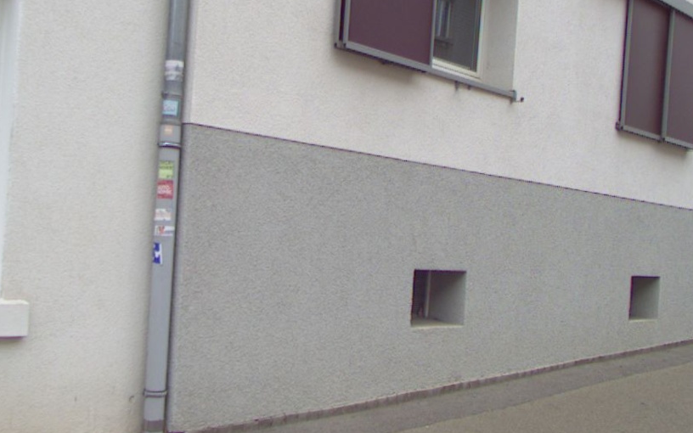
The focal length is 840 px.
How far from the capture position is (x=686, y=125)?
8974 millimetres

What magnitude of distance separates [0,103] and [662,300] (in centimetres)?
716

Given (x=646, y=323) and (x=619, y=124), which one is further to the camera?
(x=646, y=323)

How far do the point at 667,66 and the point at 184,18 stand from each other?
5818 mm

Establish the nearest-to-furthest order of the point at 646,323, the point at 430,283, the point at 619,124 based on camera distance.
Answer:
the point at 430,283 < the point at 619,124 < the point at 646,323

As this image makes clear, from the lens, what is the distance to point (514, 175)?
686cm

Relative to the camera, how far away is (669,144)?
9.00 metres

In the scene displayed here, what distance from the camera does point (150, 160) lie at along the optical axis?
14.7 feet

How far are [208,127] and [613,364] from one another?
189 inches

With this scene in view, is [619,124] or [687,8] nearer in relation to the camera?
[619,124]

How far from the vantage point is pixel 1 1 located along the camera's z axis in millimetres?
3953

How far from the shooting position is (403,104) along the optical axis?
582 cm

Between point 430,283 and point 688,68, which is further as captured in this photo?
point 688,68

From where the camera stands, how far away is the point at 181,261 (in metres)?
4.44

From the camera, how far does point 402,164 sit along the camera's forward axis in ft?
19.1

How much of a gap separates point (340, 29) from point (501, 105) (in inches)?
75.8

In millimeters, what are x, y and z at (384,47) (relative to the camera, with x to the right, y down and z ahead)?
(219, -1029, 5414)

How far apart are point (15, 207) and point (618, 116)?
5.90 m

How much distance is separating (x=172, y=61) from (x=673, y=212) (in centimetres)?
637

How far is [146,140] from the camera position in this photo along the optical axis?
4.45m

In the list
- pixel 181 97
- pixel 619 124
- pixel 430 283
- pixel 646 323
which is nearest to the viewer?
pixel 181 97

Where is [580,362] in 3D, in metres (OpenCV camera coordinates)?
(2.01, 1.23, 7.74)

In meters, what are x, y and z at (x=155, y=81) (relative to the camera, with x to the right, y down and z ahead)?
(-1.04, -0.71, 4.48)
